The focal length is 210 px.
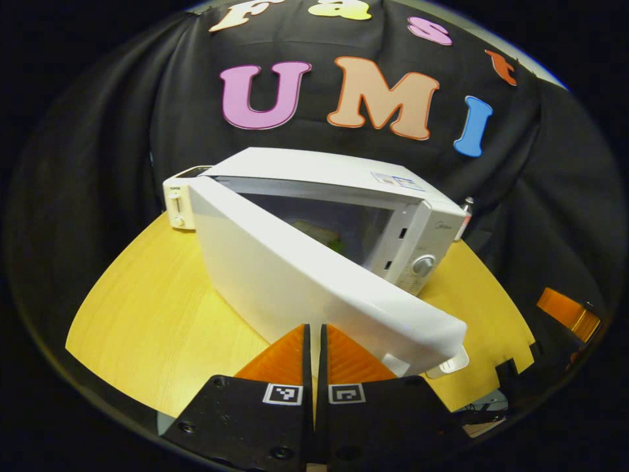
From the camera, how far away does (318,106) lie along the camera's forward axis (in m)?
0.54

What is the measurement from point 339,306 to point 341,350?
32 mm

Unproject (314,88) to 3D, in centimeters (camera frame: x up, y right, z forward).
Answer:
(52.3, -0.2, 49.9)

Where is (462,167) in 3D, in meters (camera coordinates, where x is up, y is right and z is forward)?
(0.291, 0.543, 0.594)

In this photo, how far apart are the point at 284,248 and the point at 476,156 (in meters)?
0.82

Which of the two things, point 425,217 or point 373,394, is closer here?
point 373,394

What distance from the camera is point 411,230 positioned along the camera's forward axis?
0.30 metres

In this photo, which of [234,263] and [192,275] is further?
[192,275]

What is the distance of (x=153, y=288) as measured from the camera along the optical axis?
13.34 inches

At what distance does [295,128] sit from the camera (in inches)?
23.87

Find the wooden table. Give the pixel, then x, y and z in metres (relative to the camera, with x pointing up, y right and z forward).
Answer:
[159, 321], at (-0.176, -0.287, 0.277)

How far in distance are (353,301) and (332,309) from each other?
21 millimetres

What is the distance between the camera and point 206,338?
27.8 cm

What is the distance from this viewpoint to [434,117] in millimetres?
502

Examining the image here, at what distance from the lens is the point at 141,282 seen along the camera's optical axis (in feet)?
1.11

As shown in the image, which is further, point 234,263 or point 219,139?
point 219,139

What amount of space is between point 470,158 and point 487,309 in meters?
0.59

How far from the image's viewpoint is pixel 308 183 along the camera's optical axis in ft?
0.85

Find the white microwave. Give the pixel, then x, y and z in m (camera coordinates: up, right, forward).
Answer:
(329, 177), at (0.094, 0.022, 0.284)

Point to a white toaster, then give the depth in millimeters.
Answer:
[178, 203], 490 millimeters
